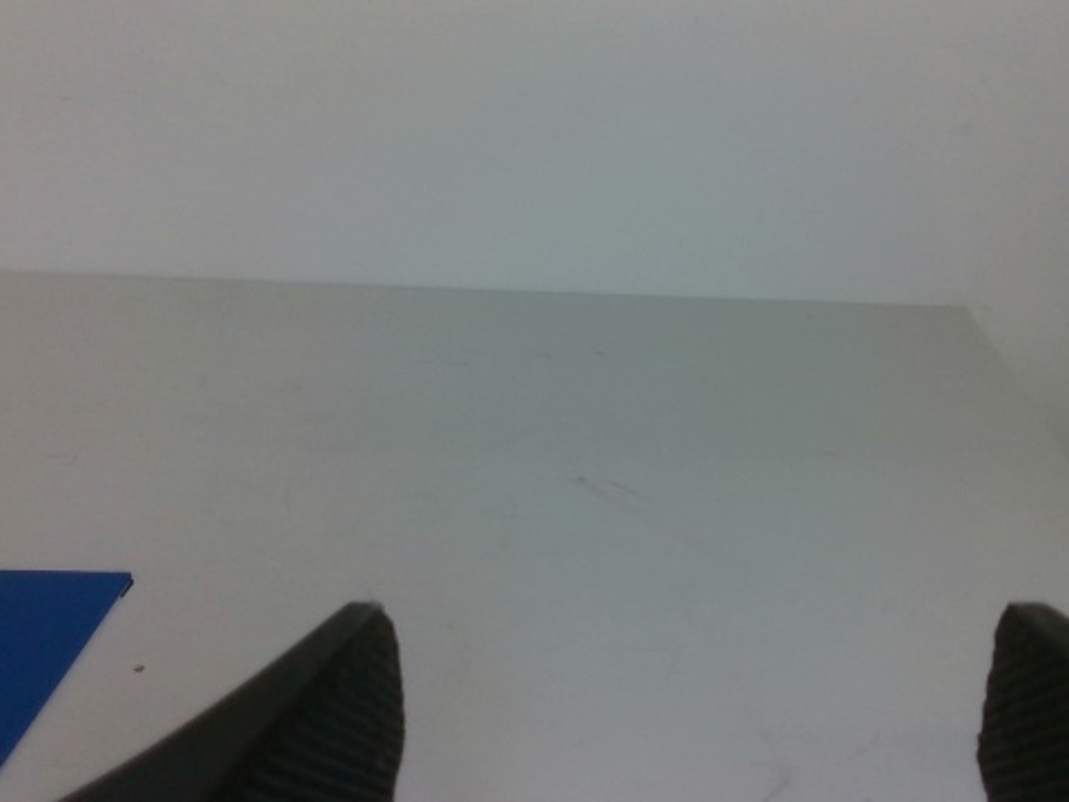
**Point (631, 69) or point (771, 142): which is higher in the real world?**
Point (631, 69).

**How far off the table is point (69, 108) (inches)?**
~4.1 inches.

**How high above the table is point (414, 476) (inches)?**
~0.0 inches.

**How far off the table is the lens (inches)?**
~9.3 inches.

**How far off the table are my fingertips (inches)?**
~6.0 inches.

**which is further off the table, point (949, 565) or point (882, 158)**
Point (882, 158).

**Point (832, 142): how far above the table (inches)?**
~4.0 inches.

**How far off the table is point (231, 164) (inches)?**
~3.0 inches.

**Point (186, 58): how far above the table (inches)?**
~5.3 inches.

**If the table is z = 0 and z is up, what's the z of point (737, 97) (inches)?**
~4.9 inches.

